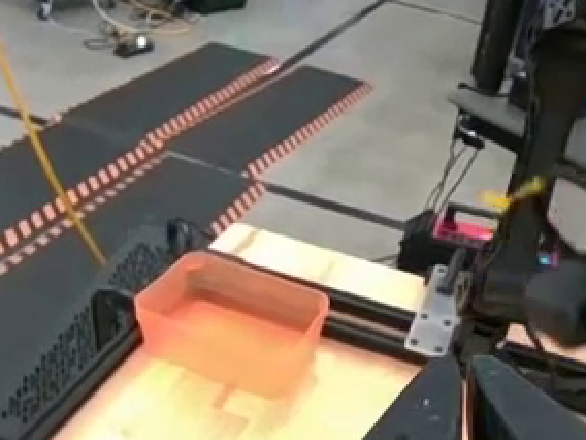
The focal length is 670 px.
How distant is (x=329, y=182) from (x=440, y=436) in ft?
9.360

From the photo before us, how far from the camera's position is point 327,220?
8.720ft

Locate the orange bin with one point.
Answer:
[230,325]

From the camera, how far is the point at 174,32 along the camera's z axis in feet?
14.152

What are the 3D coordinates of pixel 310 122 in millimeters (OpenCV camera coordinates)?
(101, -481, 3421)

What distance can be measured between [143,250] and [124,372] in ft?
2.254

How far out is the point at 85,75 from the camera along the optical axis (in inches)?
141.95

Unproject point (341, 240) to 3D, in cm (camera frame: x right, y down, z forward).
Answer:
(18.9, 8.0, 253.2)

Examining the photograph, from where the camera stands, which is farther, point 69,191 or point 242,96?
point 242,96

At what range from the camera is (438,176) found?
3084 millimetres

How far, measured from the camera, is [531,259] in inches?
26.35

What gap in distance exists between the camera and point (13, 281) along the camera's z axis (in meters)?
2.165

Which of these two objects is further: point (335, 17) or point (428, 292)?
point (335, 17)

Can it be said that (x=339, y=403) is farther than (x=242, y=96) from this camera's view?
No

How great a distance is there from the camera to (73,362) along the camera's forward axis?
1.130 m

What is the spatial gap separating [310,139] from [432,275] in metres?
2.406

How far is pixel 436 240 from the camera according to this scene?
178.0 cm

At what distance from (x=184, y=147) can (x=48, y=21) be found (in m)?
1.689
